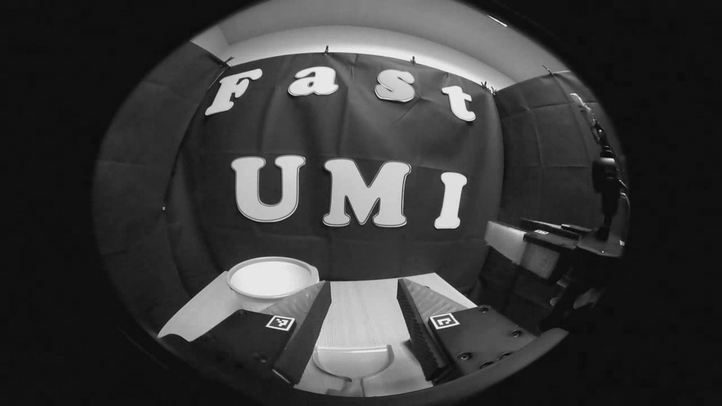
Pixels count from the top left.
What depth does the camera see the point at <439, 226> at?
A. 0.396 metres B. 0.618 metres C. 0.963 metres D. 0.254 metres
B.
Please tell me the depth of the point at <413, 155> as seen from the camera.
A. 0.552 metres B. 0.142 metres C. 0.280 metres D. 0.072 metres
A.
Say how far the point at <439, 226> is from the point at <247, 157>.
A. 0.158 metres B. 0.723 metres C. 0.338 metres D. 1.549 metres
B.
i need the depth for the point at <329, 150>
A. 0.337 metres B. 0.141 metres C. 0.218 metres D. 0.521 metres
D.
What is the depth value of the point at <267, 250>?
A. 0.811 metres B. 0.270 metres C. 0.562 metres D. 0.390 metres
C.
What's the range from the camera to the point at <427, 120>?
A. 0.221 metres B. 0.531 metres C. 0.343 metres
B.
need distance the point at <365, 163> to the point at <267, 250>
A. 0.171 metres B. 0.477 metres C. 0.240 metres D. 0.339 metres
B.
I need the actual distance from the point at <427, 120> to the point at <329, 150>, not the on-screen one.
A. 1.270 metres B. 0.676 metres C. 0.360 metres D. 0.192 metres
C.
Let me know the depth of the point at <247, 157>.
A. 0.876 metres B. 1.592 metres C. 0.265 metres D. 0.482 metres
D.
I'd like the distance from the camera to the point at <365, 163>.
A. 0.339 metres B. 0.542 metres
B.
